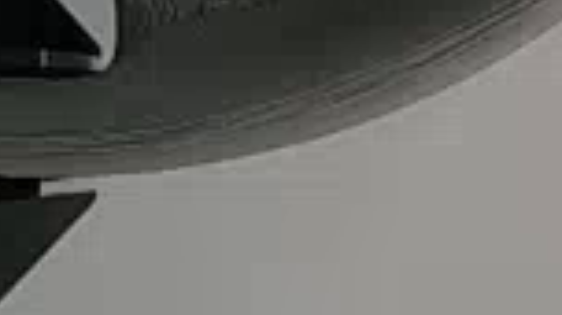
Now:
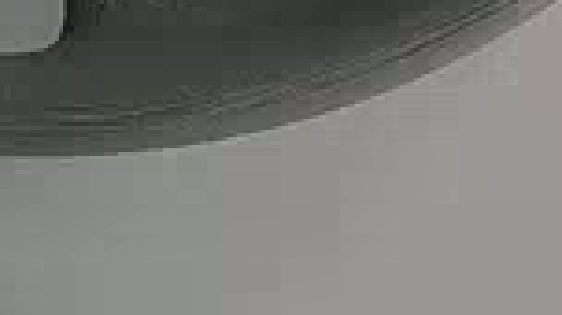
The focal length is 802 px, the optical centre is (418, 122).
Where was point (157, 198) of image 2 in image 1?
[161, 185]
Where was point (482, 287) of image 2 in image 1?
[454, 282]
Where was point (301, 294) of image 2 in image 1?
[288, 280]
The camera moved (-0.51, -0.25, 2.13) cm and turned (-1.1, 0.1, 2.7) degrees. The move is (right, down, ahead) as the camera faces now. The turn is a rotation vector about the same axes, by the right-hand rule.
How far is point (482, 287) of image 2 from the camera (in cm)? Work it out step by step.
Same point in image 1: (454, 282)
Lens distortion: small
Without the rotation = (454, 282) rotated by (1.1, -0.1, -2.7) degrees = (460, 264)
Disparity in y = 264 − 287 = -23 px
Pixels from centre = 264 − 122 = 142 px
Depth = (focal length × move down − pixels from centre × move ahead) ÷ disparity = (802 × (-0.25) − 142 × 2.13) ÷ (-23) = (-200.5 − 302.46) ÷ (-23) = -502.96 ÷ (-23) = 21.9 cm
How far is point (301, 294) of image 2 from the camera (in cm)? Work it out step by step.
Same point in image 1: (288, 280)
Lens distortion: small
Without the rotation = (288, 280) rotated by (1.1, -0.1, -2.7) degrees = (294, 270)
Disparity in y = 270 − 294 = -24 px
Pixels from centre = 270 − 122 = 148 px
Depth = (focal length × move down − pixels from centre × move ahead) ÷ disparity = (802 × (-0.25) − 148 × 2.13) ÷ (-24) = (-200.5 − 315.24) ÷ (-24) = -515.74 ÷ (-24) = 21.5 cm
